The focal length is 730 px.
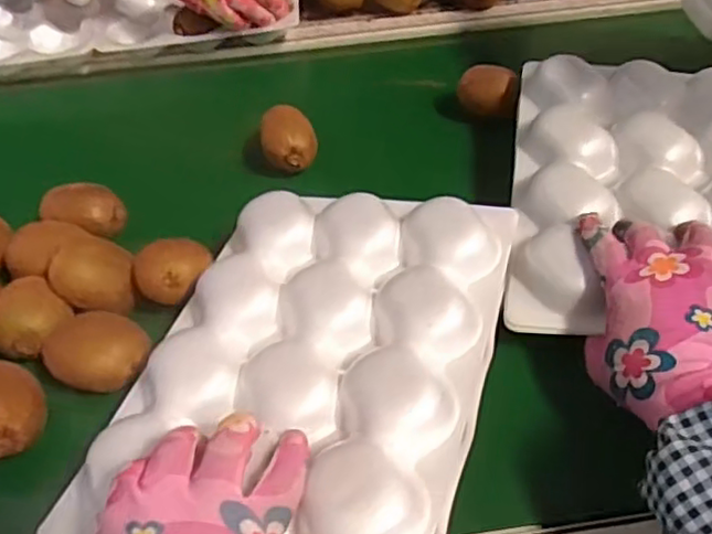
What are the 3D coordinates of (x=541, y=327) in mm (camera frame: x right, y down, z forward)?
(123, 40, 468)

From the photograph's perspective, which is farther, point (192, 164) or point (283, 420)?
point (192, 164)

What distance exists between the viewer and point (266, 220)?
552mm

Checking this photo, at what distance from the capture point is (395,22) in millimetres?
862

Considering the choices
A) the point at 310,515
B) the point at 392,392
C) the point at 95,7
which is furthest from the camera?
the point at 95,7

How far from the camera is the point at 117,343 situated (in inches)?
20.48

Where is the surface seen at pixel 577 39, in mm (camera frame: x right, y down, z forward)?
(247, -254, 787)

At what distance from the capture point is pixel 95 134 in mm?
984

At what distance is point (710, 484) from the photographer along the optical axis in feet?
1.03

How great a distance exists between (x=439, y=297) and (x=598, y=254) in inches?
4.18

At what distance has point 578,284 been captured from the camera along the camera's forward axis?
46.0 cm

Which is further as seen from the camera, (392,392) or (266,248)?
(266,248)

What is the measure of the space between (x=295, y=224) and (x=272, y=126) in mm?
158

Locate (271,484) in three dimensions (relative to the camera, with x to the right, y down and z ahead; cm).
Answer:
(-4.1, 10.7, 36.4)

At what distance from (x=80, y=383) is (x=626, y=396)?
35.3 centimetres

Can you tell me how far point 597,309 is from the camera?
44.6 centimetres

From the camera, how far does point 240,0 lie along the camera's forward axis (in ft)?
2.60

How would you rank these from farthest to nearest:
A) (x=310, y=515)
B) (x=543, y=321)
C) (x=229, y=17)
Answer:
(x=229, y=17)
(x=543, y=321)
(x=310, y=515)

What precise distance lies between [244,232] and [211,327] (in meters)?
0.09

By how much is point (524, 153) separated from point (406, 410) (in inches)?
10.87

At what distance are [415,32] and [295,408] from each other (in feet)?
1.82

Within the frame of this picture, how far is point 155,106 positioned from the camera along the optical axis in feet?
3.12

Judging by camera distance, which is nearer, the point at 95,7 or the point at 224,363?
the point at 224,363
